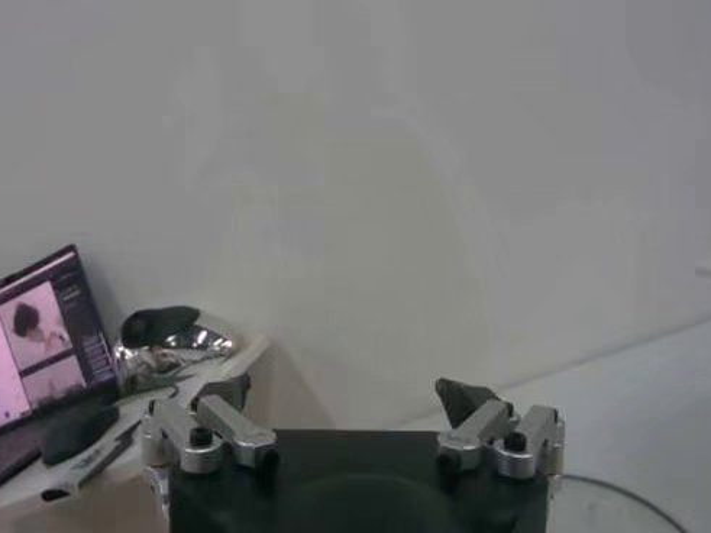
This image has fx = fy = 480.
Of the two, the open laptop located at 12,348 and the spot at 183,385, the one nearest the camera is the spot at 183,385.
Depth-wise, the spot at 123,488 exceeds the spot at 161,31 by 16.1 centimeters.
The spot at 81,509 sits 88.6 centimeters from the camera.
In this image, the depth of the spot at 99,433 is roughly 52.5 centimeters.
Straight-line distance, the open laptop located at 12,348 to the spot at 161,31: 61.5 centimeters.
